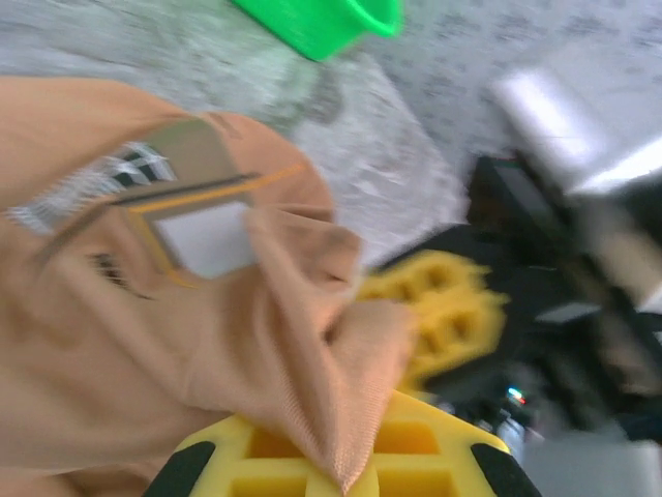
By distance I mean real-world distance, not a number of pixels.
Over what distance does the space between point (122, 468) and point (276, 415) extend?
15.7cm

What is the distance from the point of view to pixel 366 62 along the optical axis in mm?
583

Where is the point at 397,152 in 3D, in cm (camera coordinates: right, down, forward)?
(8.2, -12.8, 54.0)

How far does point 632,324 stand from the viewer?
0.124 m

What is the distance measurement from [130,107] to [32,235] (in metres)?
0.103

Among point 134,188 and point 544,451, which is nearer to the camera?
point 134,188

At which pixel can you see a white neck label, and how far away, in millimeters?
(208, 236), 226 millimeters

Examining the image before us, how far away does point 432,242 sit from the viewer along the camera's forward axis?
0.490 ft

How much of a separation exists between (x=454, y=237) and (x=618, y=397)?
2.98 inches

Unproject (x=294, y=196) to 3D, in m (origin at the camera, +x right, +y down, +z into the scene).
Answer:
(-0.029, -0.037, 0.287)

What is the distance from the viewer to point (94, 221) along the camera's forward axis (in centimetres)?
20.1

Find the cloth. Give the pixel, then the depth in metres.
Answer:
(352,405), 0.074 metres

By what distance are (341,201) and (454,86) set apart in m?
0.356

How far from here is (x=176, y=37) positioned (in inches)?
13.71

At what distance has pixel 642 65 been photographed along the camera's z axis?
0.528 m

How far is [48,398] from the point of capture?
0.577 ft

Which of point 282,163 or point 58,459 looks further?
point 282,163

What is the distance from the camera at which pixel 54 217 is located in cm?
20.3

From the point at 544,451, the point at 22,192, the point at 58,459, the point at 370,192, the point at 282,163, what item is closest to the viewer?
the point at 58,459
